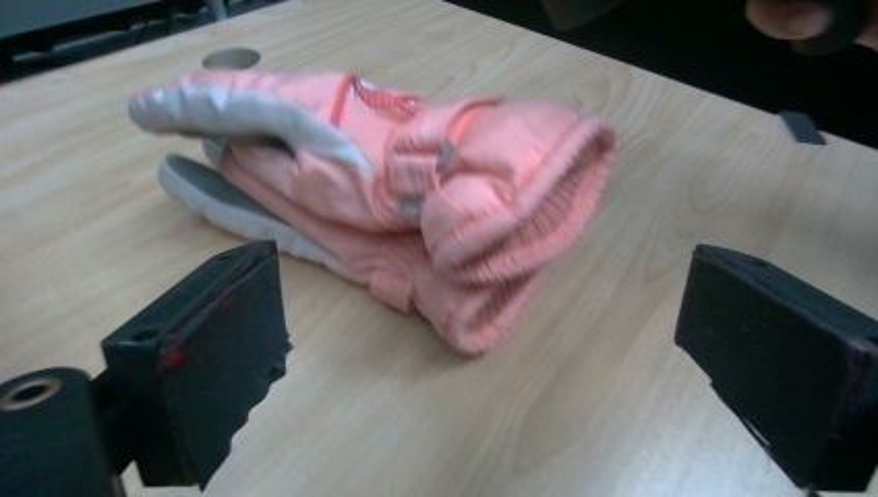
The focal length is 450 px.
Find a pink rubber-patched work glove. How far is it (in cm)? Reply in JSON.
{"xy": [433, 197], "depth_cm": 16.1}
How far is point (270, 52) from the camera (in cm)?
41.5
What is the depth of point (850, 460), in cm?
6.4
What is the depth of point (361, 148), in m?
0.182
